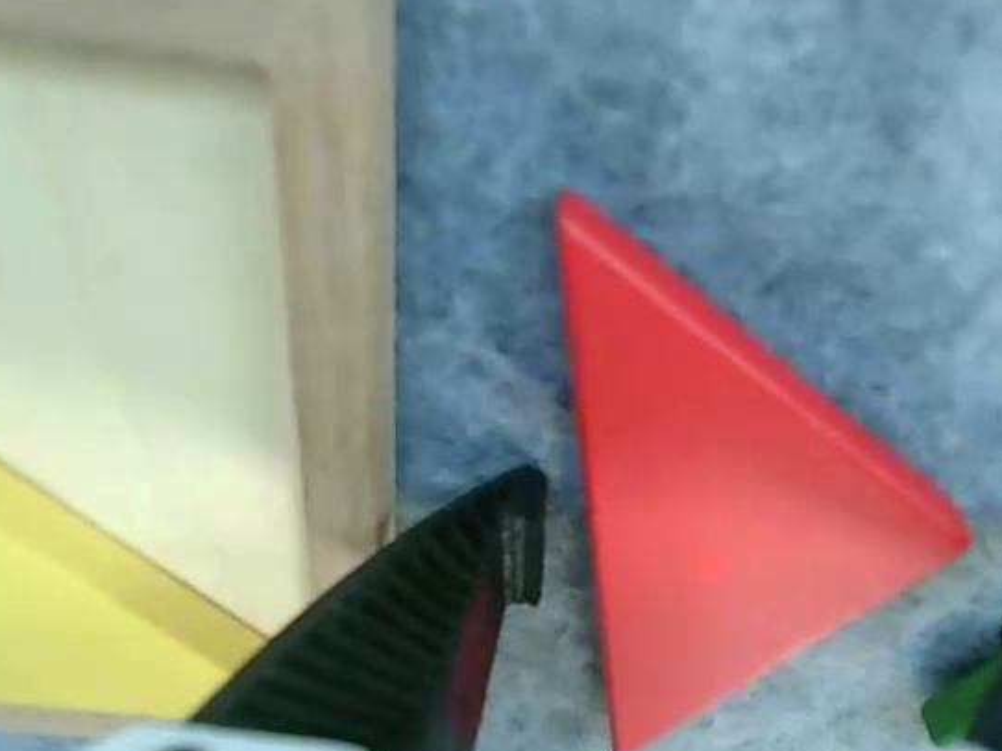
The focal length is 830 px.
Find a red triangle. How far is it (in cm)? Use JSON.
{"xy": [757, 518], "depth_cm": 10.4}
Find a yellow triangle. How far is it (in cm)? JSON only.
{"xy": [85, 629], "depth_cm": 11.6}
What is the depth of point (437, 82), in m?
0.084
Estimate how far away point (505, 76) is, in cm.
8.4
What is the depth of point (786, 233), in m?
0.092
